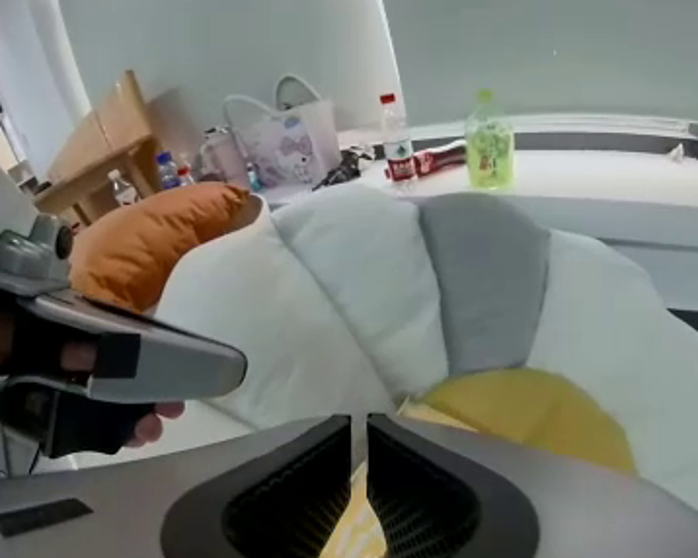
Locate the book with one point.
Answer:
(351, 543)

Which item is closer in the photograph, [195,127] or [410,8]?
[410,8]

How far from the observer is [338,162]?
873 millimetres

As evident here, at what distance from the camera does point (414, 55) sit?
569 mm

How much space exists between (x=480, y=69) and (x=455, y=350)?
59.3 centimetres

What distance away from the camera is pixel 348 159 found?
0.82 meters

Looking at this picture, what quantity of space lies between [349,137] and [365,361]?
74.7 cm

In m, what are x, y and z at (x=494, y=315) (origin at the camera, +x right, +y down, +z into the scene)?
(0.222, 0.056, 0.421)

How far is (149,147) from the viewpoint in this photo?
918 millimetres

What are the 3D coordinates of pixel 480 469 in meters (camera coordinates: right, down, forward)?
(0.032, 0.048, 0.063)

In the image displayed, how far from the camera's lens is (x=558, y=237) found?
0.44 meters

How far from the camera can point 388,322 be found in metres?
0.41

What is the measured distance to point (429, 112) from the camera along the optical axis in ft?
2.09

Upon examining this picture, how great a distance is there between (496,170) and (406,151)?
190 millimetres

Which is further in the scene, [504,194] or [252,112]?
[252,112]

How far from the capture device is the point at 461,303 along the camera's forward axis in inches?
16.94

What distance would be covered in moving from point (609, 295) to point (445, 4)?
652 mm

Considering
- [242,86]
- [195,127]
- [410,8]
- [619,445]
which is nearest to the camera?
[619,445]
